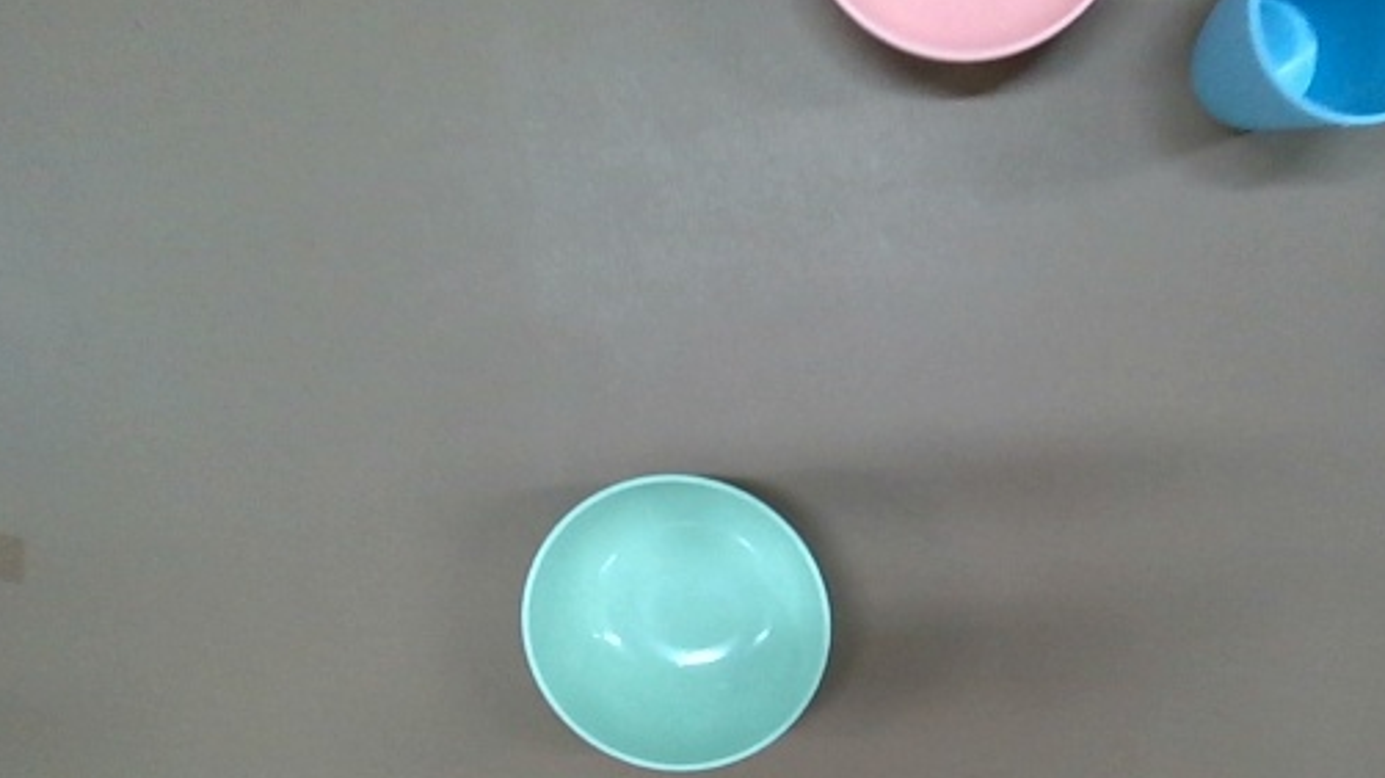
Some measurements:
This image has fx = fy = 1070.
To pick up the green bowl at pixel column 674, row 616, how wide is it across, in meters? 0.136
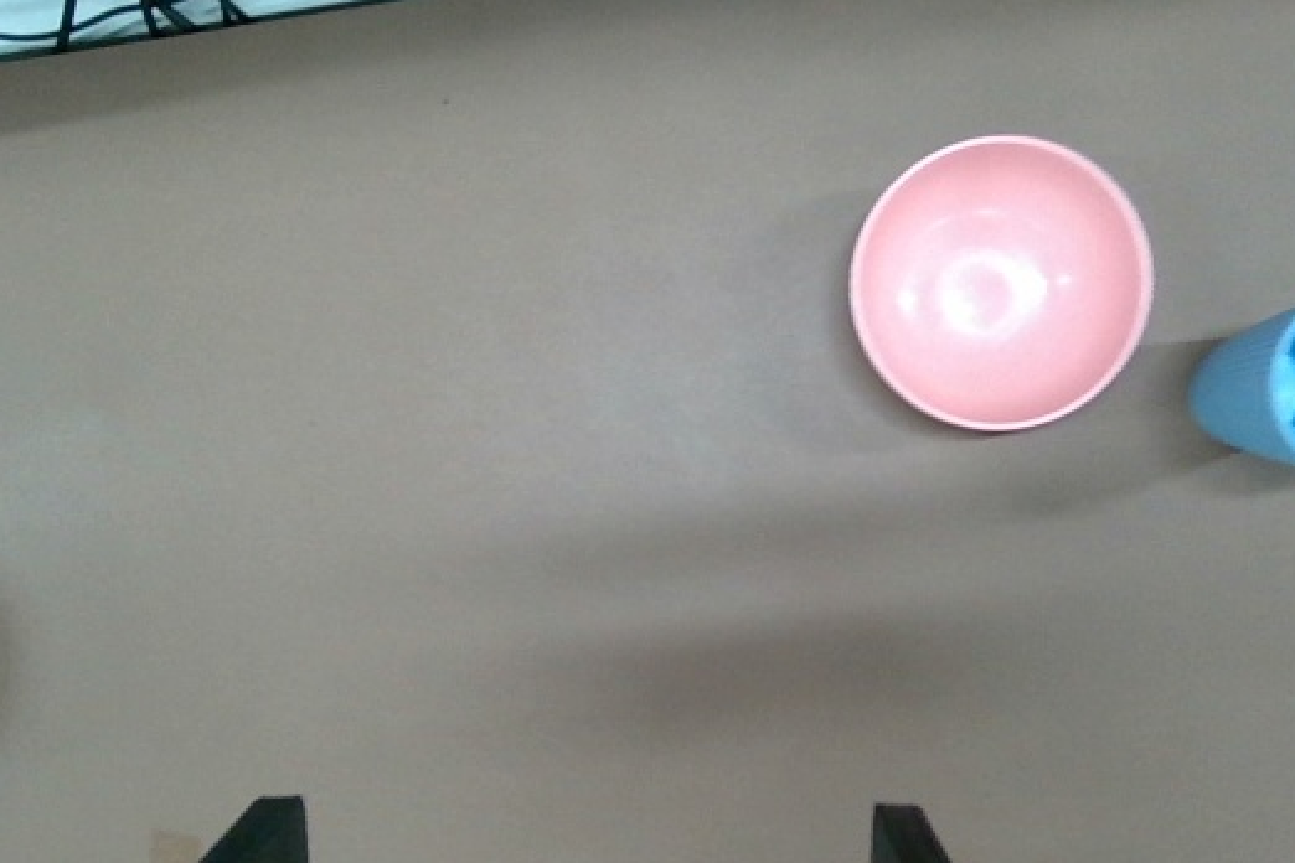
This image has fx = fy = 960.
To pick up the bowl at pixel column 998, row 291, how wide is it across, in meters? 0.136
